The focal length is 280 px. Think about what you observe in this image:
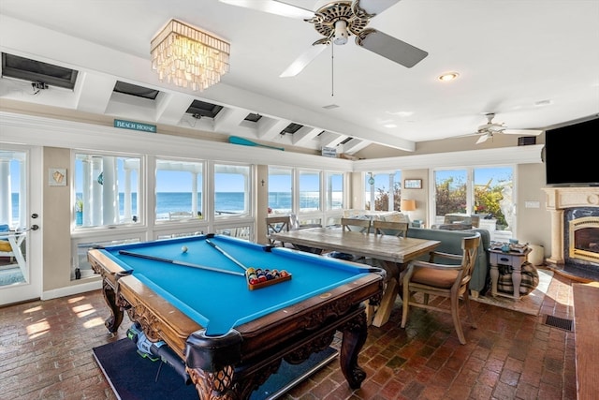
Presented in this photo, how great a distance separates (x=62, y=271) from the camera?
12.5 ft

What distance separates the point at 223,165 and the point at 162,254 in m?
3.16

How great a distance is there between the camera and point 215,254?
2.65 m

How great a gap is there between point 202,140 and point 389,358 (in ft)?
14.0

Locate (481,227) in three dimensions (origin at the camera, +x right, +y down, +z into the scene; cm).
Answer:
(413, 62, 637)

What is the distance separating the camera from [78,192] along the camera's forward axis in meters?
4.03

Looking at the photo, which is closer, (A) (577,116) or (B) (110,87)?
(B) (110,87)

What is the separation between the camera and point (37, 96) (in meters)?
3.56

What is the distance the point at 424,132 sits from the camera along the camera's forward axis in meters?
6.25

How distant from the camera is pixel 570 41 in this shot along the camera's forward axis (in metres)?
2.49

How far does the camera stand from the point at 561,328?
2.90 meters

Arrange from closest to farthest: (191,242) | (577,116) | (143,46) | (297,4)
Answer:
(297,4), (143,46), (191,242), (577,116)

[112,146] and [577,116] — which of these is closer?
[112,146]

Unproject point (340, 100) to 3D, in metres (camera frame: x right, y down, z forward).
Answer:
(0.61, -1.48, 4.20)

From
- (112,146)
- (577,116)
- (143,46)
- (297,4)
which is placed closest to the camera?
(297,4)

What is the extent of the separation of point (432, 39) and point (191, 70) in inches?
85.2

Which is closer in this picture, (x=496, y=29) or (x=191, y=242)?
(x=496, y=29)

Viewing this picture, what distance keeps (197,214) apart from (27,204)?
2280mm

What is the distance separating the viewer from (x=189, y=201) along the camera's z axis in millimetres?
5188

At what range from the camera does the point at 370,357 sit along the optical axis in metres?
2.43

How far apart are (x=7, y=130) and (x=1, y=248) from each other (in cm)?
147

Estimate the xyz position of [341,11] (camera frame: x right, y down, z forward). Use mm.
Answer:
(256, -1155, 1725)

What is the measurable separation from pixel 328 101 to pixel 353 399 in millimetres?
3670
